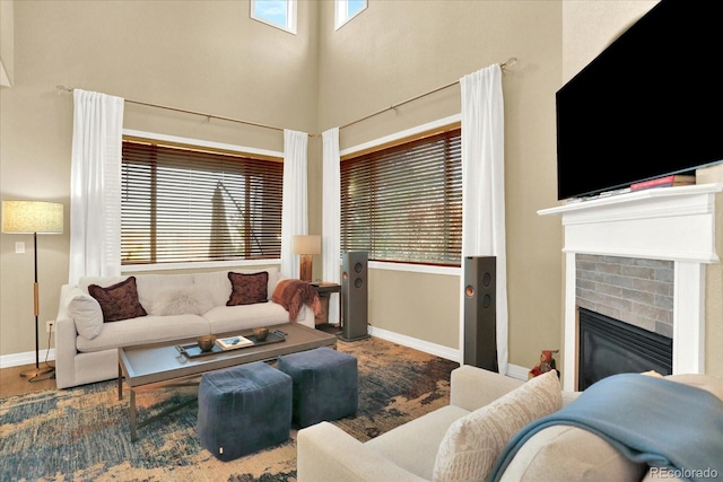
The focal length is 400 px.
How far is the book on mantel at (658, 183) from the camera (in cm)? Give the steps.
Opposite edges: (630, 185), (695, 178)
Real size ≈ 29.1 cm
Size in the image = √((695 − 630)² + (185 − 178)²) = 65 px
Depth = focal length × real size ÷ size in the image = 400 × 29.1 ÷ 65 = 179.1 cm
